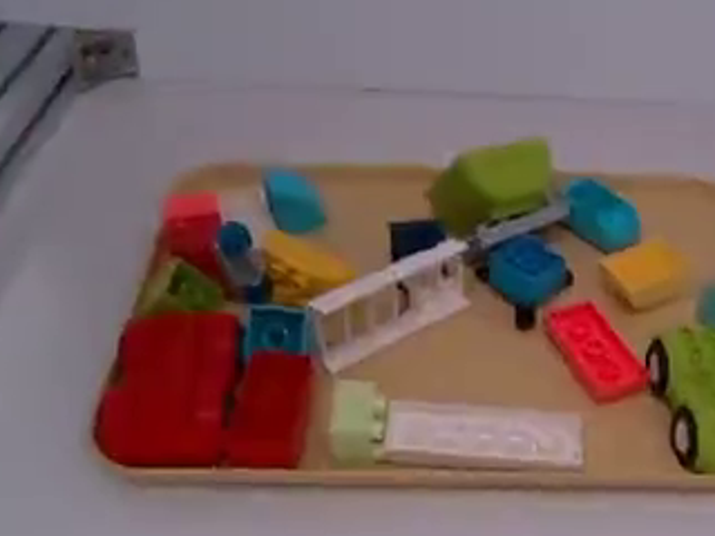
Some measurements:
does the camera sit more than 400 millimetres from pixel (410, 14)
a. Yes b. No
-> a
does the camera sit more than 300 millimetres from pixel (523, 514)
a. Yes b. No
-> a
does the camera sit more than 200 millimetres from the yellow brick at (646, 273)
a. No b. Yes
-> b
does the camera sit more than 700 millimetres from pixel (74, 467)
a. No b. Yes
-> a
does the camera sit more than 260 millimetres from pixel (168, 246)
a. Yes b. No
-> a
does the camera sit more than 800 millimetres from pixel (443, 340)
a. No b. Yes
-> a
